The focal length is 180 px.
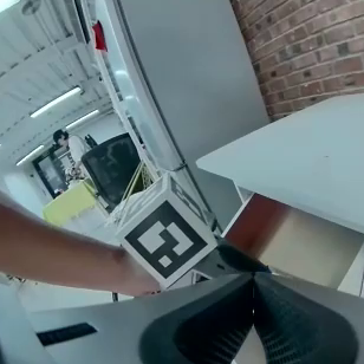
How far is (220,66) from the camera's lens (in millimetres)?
718

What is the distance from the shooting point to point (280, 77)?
0.71m

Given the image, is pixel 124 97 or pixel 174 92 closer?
pixel 174 92

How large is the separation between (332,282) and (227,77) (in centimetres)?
84.7

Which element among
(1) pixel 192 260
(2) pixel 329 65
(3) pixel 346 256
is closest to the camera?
(1) pixel 192 260

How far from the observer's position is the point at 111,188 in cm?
171.1

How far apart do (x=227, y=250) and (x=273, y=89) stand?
2.957 ft

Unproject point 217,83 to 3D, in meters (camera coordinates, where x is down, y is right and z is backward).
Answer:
(-0.431, 0.126, -0.730)

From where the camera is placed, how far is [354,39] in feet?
1.03

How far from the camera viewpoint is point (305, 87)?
607mm

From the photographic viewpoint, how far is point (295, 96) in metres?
0.68

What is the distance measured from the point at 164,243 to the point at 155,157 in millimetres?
955

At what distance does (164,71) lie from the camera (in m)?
0.66

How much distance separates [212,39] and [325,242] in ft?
2.89

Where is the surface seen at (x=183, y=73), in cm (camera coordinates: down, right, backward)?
(-42.8, -1.7, -68.5)

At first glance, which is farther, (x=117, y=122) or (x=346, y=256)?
(x=117, y=122)

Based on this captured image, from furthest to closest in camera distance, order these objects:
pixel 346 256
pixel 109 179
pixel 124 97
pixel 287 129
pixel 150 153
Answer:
pixel 109 179
pixel 150 153
pixel 124 97
pixel 287 129
pixel 346 256

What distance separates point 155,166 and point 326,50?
1.17m

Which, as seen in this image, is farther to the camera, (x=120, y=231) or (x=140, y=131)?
(x=140, y=131)

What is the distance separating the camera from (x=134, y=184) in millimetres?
1693

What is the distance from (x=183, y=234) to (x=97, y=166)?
165.6cm

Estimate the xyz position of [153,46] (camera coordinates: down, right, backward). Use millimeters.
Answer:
(-505, -145, -633)

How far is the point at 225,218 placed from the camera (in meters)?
0.85
